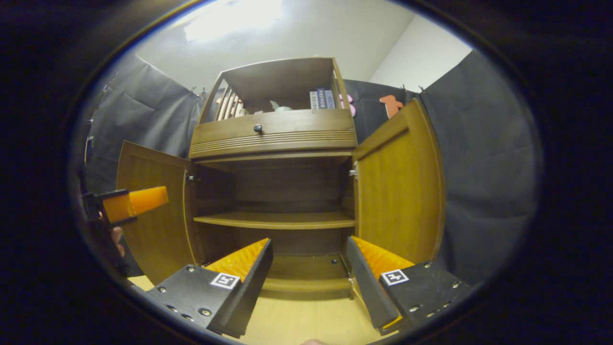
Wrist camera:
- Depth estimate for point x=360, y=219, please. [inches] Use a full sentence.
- Point x=360, y=219 is at a depth of 15.2 inches.
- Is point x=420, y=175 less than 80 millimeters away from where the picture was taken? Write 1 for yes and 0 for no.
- 0
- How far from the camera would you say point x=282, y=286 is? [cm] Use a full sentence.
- The camera sees point x=282, y=286 at a depth of 42.4 centimeters.
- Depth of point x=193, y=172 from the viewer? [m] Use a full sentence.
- The camera sees point x=193, y=172 at a depth of 0.450 meters.
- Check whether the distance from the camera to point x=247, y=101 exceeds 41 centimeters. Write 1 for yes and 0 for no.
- 1
